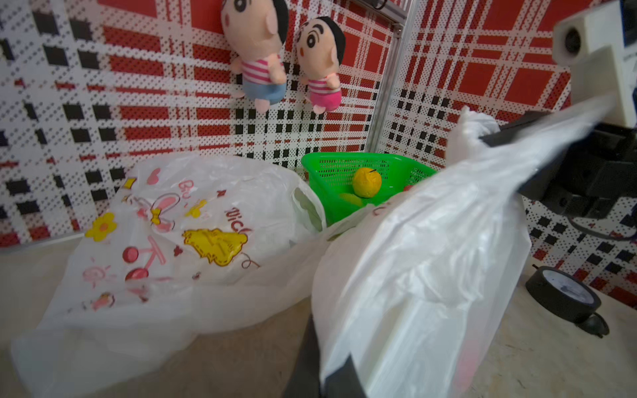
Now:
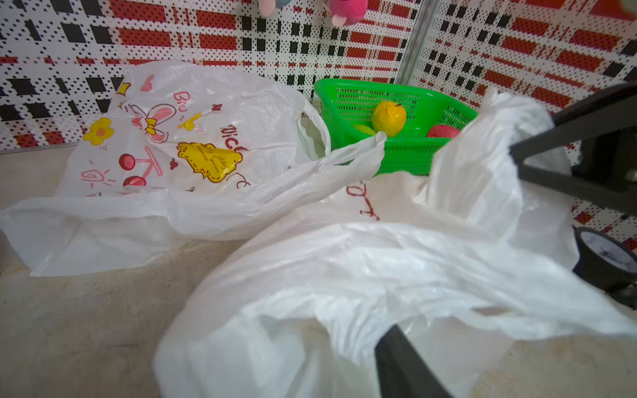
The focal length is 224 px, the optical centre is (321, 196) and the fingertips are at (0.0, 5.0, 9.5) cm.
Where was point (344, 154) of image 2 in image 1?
[342, 226]
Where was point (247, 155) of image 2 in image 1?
[251, 235]
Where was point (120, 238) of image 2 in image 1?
[135, 345]
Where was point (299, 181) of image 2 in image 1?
[307, 257]
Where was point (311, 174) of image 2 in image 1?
[316, 250]
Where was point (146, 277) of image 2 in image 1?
[160, 383]
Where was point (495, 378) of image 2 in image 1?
out of view
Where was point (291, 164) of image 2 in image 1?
[291, 238]
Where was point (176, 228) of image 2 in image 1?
[200, 325]
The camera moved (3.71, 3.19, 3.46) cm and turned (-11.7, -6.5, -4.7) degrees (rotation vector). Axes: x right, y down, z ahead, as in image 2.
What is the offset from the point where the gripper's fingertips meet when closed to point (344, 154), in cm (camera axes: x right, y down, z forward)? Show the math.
Match in image 1: (342, 226)
Lens distortion: small, but non-square pixels can throw off triangulation
Estimated depth ≈ 30.1 cm
Right of the camera ≈ 3.1 cm
Down from the camera ≈ -5.3 cm
From the fingertips = (right, down, depth) - fingertips = (3.1, -5.3, 30.1) - (0.0, 5.0, 9.5) = (3.1, -10.3, 20.6) cm
If I closed now, would that point be between the fingertips? no
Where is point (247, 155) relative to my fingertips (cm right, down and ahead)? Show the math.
Match in image 1: (251, 235)
Lens distortion: small
Corrected for the turn = (251, 235) rotated by (11.7, 6.5, 4.7) degrees = (278, 184)
Shift in x = 278 - 247 = 31 px
Pixels from centre = 278 - 321 = -43 px
Depth = (focal length × move right - pixels from centre × move ahead) / shift = (224 × 3.71 - (-43) × 3.46) / 31 = (831.04 - (-148.78)) / 31 = 979.82 / 31 = 31.6 cm
Right of the camera ≈ -10.4 cm
Down from the camera ≈ -5.5 cm
From the fingertips = (right, down, depth) - fingertips = (-10.4, -5.5, 31.6) - (0.0, 5.0, 9.5) = (-10.4, -10.5, 22.1) cm
If I closed now, would that point be between the fingertips? no
